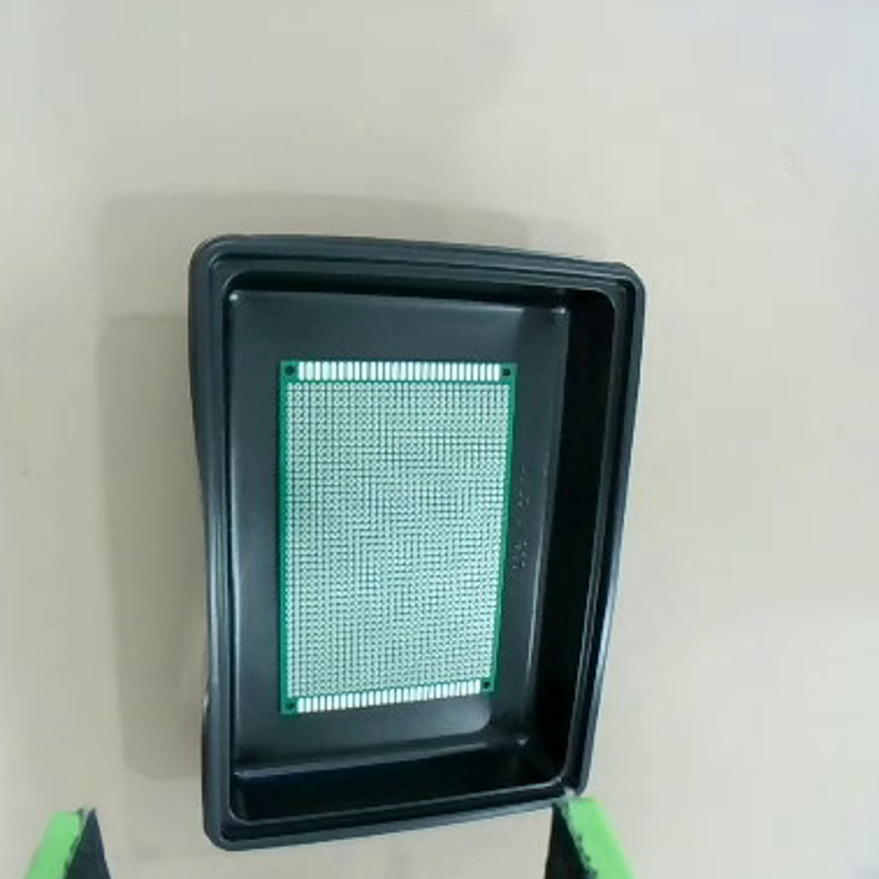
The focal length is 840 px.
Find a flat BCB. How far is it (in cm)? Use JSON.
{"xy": [393, 532], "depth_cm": 27.2}
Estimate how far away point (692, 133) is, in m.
0.261
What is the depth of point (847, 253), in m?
0.294
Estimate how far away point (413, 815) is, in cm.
27.5
